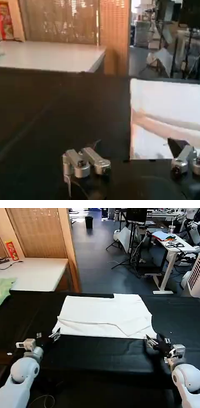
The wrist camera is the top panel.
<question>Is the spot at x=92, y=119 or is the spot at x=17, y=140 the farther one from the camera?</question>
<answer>the spot at x=92, y=119</answer>
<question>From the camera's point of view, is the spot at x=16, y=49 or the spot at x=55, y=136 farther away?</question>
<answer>the spot at x=16, y=49</answer>
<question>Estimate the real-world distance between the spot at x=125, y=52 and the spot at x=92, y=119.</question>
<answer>713 millimeters</answer>
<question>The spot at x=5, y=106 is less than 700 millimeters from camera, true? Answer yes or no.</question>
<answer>yes</answer>
